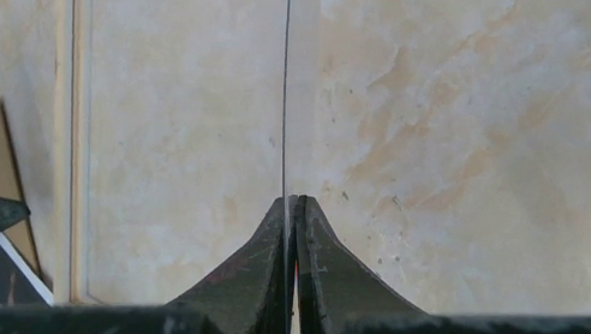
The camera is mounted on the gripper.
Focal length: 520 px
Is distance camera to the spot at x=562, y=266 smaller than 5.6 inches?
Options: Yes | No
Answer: No
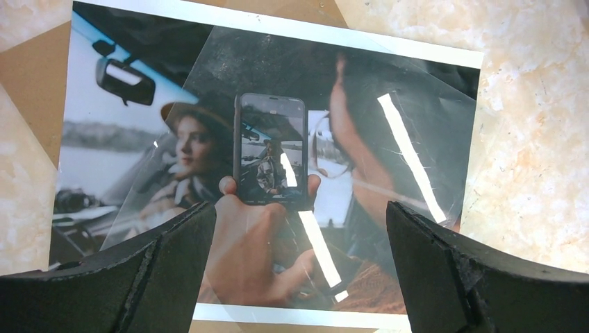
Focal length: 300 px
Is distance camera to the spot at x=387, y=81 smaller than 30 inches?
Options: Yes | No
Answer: Yes
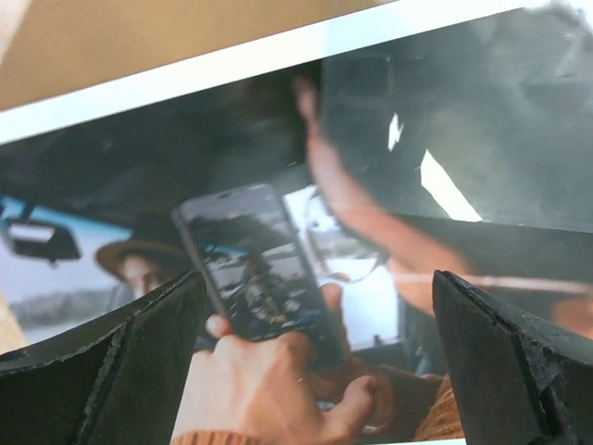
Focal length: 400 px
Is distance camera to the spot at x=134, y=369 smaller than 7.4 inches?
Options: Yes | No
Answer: Yes
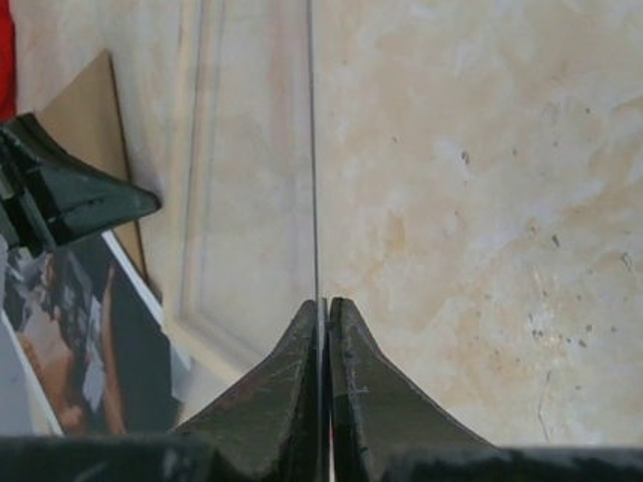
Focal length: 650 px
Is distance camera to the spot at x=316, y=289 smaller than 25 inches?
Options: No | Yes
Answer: Yes
